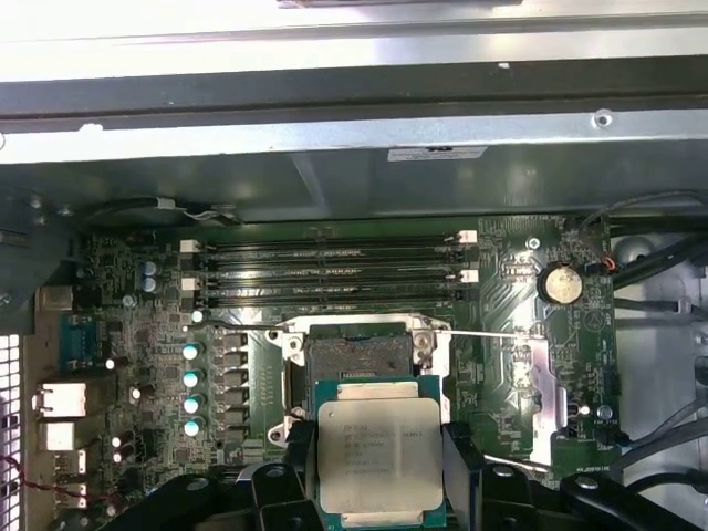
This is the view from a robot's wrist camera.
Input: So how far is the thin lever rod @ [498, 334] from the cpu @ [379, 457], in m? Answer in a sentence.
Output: The actual distance between the thin lever rod @ [498, 334] and the cpu @ [379, 457] is close to 0.118 m.
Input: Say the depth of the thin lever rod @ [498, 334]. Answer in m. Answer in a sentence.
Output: The thin lever rod @ [498, 334] appears at a camera distance of 0.241 m.
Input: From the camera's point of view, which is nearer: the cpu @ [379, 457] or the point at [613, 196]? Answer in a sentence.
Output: Looking at the cpu @ [379, 457] and the point at [613, 196], what sits nearer the lens is the cpu @ [379, 457].
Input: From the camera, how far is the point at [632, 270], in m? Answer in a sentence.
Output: The camera is separated from the point at [632, 270] by 0.249 m.
